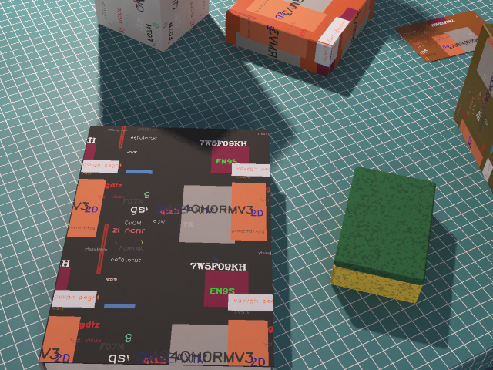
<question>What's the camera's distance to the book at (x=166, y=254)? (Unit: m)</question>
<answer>0.452m.</answer>
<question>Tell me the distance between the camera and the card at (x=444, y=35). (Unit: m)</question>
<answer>0.669m.</answer>
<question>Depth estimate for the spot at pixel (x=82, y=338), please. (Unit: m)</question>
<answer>0.411m.</answer>
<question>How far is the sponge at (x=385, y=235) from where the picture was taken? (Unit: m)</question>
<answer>0.476m.</answer>
